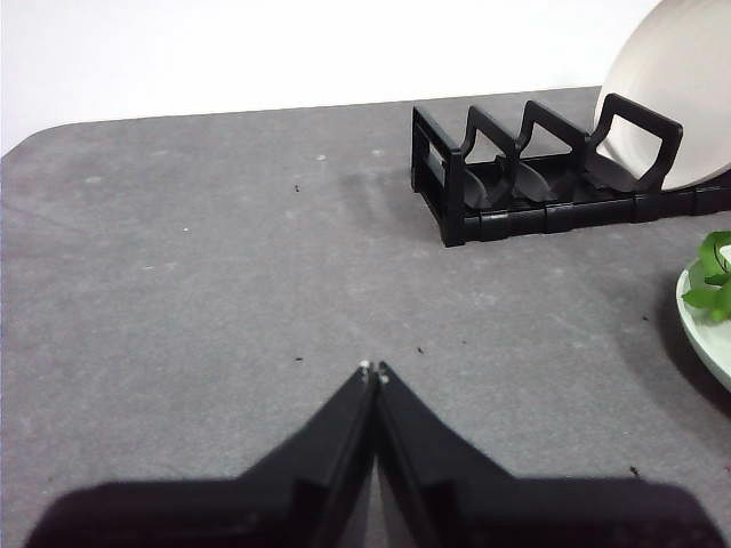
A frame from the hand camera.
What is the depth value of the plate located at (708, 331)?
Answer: 297 millimeters
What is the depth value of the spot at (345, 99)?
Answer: 741 millimeters
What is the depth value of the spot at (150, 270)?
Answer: 391 millimeters
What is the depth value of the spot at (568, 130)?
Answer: 439 millimeters
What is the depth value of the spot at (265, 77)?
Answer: 704 millimeters
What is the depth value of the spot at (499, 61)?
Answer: 754 millimeters
